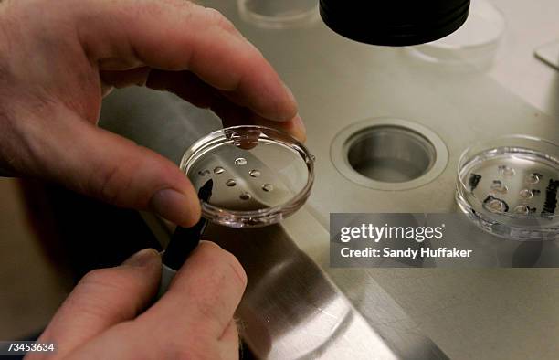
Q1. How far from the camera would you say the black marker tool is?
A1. 39.6 cm.

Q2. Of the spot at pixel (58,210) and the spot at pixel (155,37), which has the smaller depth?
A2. The spot at pixel (155,37).

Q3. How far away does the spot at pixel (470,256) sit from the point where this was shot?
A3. 42.8 cm.

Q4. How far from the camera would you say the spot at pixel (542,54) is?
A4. 52.1 cm.

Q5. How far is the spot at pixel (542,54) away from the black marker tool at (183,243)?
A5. 23.0 cm.

